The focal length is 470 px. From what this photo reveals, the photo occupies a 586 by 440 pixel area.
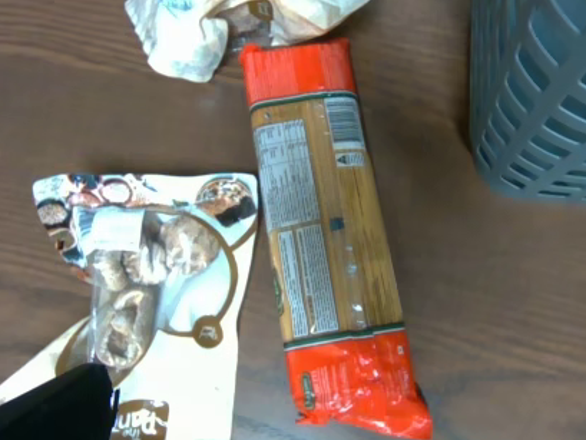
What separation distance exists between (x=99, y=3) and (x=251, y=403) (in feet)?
1.240

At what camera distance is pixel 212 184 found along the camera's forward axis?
0.352 m

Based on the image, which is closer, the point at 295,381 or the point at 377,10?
the point at 295,381

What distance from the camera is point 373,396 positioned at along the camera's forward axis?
0.966 feet

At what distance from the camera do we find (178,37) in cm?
36.8

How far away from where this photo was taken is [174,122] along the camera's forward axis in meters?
0.402

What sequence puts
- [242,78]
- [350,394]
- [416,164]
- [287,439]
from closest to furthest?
1. [350,394]
2. [287,439]
3. [416,164]
4. [242,78]

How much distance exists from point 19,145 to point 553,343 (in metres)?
0.454

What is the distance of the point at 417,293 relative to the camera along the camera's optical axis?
0.342 m

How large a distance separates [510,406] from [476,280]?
92mm

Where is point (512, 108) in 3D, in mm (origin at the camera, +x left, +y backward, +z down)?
(-115, -236, -59)

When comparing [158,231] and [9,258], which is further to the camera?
[9,258]

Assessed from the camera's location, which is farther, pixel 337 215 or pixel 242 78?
pixel 242 78

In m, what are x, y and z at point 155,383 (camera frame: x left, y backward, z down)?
(0.096, -0.334, 0.115)

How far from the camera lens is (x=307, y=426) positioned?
0.325m

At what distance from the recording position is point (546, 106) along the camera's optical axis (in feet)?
0.683

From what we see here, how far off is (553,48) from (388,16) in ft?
0.843

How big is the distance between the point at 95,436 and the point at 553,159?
0.831 ft

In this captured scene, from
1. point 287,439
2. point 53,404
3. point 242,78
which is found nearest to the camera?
point 53,404

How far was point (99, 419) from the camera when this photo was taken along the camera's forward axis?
98 mm

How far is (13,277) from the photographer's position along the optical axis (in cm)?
37.8

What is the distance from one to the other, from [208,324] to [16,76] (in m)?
0.284

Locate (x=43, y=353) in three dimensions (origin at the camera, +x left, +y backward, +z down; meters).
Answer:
(0.162, -0.316, 0.087)
